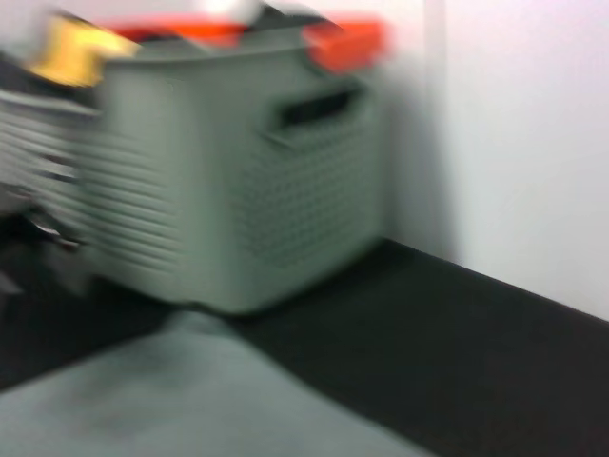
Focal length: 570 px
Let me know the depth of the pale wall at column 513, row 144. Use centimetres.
Looks like 50cm.
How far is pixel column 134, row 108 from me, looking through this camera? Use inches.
Maybe 15in.
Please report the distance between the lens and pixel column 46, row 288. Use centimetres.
Roughly 54cm from the viewpoint.
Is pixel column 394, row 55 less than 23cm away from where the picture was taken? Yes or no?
No.
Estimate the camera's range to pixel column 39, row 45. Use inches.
Maybe 19in.
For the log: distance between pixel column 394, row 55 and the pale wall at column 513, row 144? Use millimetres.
They're about 148mm apart.
